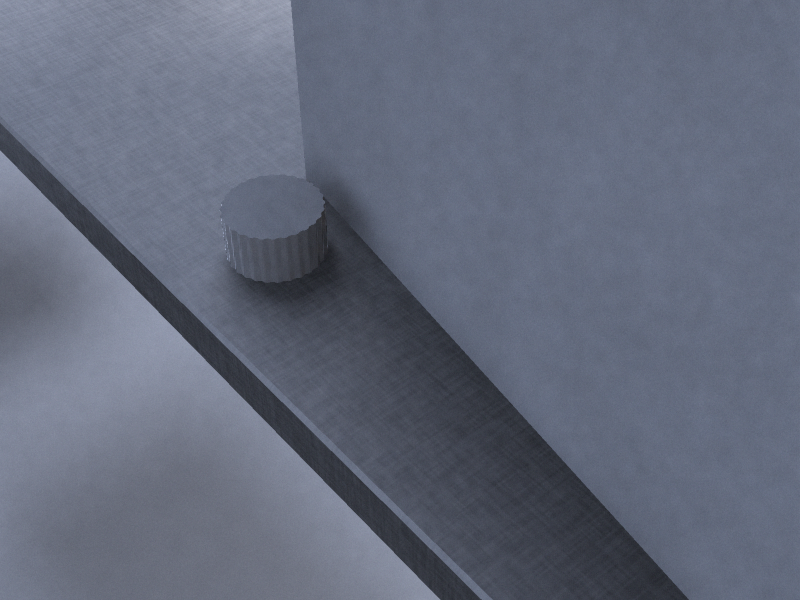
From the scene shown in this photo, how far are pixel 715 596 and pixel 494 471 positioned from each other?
0.310 feet

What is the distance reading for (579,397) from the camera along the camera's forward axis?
0.41m

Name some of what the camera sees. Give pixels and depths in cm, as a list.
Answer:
- cap (274, 228): 49.9 cm

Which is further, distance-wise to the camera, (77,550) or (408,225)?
(77,550)

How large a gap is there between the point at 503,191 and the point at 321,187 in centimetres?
17.4

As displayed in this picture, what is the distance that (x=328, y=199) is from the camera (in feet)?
1.81

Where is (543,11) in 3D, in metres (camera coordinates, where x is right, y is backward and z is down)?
(0.042, -0.337, -0.085)

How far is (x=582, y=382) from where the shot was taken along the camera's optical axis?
1.308ft

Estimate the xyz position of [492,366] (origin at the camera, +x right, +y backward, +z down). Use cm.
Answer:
(3.7, -45.9, 2.7)

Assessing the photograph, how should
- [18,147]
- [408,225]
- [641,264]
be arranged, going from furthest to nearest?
[18,147] > [408,225] > [641,264]

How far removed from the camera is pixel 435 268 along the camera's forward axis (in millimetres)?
472

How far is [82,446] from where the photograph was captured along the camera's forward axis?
1.31 meters

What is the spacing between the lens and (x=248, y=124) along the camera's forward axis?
602 mm

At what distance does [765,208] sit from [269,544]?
99.6cm

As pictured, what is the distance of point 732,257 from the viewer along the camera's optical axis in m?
0.30

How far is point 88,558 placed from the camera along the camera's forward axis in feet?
3.94

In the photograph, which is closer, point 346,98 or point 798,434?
point 798,434

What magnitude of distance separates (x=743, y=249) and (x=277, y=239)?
0.799ft
